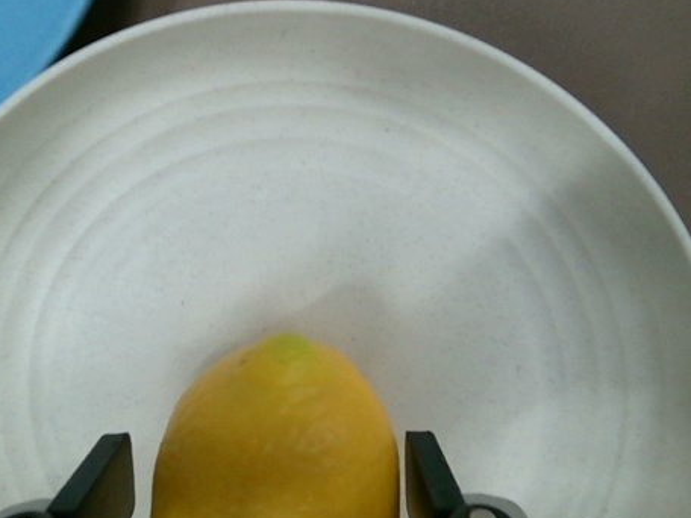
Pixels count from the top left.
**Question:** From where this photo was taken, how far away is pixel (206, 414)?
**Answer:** Roughly 5.5 inches.

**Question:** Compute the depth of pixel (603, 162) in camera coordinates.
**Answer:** Roughly 5.7 inches.

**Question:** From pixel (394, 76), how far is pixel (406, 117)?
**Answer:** Roughly 0.5 inches.

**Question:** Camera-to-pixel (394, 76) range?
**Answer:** Roughly 5.8 inches.

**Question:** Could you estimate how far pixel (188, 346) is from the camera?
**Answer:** Roughly 7.0 inches.

